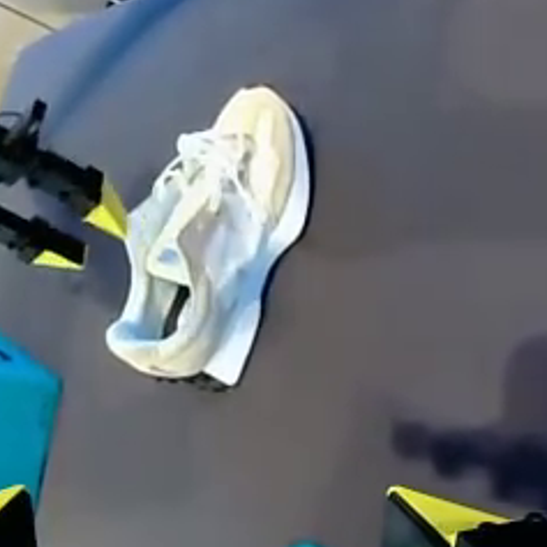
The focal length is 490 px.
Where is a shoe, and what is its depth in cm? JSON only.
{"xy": [215, 231], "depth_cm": 38.3}
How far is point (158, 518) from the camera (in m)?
0.496
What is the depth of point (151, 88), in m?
0.627
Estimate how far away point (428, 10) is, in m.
0.366
